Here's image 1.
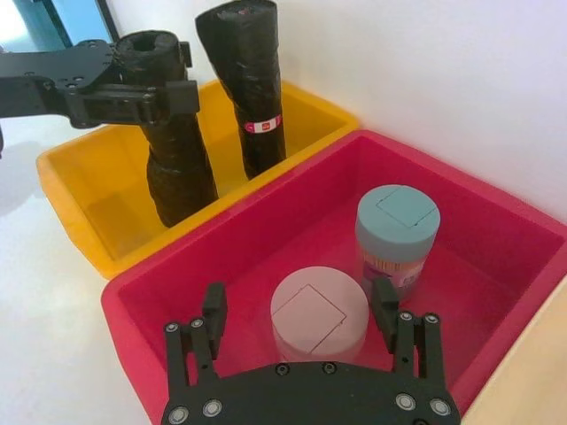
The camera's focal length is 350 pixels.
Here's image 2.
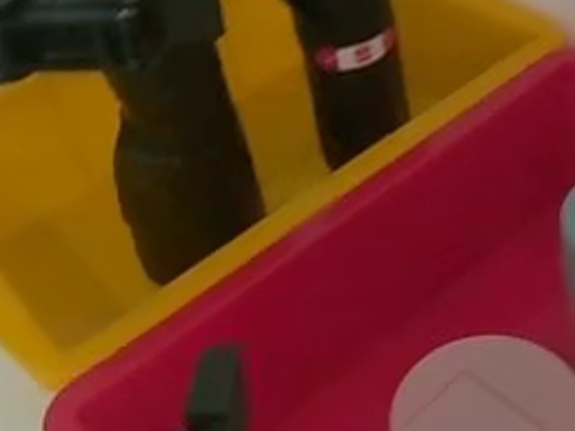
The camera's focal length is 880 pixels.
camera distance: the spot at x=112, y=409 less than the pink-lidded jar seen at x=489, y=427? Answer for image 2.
No.
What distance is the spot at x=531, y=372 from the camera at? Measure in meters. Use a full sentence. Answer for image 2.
The depth of the spot at x=531, y=372 is 0.219 m.
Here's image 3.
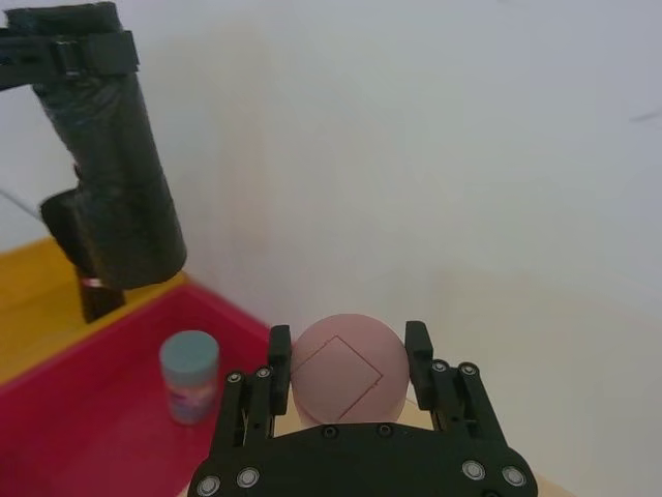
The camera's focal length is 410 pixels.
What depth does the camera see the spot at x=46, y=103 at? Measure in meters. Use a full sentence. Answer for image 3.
The image puts the spot at x=46, y=103 at a depth of 0.199 m.
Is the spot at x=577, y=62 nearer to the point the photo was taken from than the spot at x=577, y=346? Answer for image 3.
Yes.
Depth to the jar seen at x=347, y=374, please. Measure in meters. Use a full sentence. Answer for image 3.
From the lens, the jar seen at x=347, y=374 is about 0.158 m away.
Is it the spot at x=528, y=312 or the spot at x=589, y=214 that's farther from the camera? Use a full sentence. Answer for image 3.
Looking at the spot at x=528, y=312 and the spot at x=589, y=214, the one further back is the spot at x=528, y=312.
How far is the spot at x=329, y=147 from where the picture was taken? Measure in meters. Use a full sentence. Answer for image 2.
The image puts the spot at x=329, y=147 at a depth of 0.389 m.
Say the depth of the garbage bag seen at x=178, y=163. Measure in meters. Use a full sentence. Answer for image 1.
The estimated depth of the garbage bag seen at x=178, y=163 from the camera is 0.267 m.
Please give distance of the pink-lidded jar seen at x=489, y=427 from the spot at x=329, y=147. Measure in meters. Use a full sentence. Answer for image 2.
A string stretched from the pink-lidded jar seen at x=489, y=427 to the spot at x=329, y=147 would measure 0.199 m.
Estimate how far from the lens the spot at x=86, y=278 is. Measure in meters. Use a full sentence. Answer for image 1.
Measured from the camera, the spot at x=86, y=278 is 0.300 m away.
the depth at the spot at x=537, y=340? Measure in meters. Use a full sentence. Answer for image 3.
The range from the camera to the spot at x=537, y=340 is 0.278 m.
